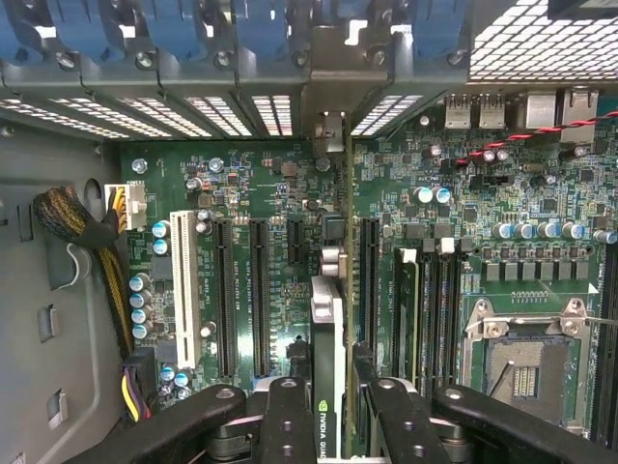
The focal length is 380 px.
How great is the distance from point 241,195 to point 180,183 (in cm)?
3.5

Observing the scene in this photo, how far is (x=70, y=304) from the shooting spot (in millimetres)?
172

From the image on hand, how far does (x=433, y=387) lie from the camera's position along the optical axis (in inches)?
8.79

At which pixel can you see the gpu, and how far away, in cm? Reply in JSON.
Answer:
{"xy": [328, 338], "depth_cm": 13.7}

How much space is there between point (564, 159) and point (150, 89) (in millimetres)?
212

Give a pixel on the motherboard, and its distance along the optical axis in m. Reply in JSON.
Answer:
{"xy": [541, 290], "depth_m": 0.220}

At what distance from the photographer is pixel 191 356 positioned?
0.680 ft

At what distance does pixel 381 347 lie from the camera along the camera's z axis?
0.22m

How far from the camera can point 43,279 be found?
154 mm

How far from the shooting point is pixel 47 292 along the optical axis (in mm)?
156

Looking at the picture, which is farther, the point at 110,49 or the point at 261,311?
the point at 261,311

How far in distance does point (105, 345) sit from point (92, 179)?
0.09 metres

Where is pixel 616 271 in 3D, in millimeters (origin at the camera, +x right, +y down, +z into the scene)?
(177, 20, 215)

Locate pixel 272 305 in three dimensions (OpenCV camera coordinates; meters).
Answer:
(-0.020, 0.039, 0.217)

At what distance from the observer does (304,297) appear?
21.7 centimetres

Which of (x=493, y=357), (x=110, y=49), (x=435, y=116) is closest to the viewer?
(x=110, y=49)

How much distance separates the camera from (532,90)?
0.18 metres

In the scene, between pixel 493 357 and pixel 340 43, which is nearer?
pixel 340 43

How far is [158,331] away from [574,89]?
247 mm
